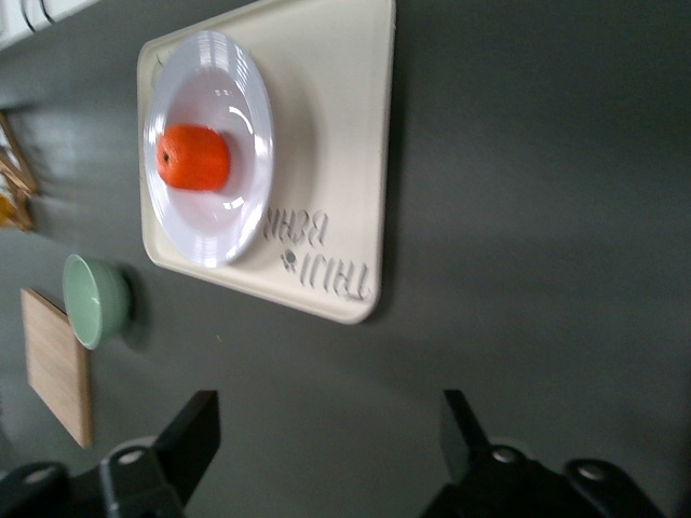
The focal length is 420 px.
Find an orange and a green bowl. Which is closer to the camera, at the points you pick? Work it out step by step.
Orange: at (192, 155), depth ≈ 39.5 cm
Green bowl: at (109, 290), depth ≈ 58.2 cm
Compare the depths: 39.5 < 58.2
Answer: orange
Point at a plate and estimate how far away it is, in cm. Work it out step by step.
Pixel: (209, 83)
Edge pixels: (208, 31), (208, 267)
Span in the image = 267 − 31 = 236 px
True span ≈ 22.9 cm
Depth = focal length × true span ÷ span in the image = 420 × 22.9 ÷ 236 = 40.8 cm
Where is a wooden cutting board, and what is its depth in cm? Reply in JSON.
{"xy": [56, 358], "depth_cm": 86.8}
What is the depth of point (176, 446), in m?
0.116
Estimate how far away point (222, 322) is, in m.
0.478
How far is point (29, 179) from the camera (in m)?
0.867
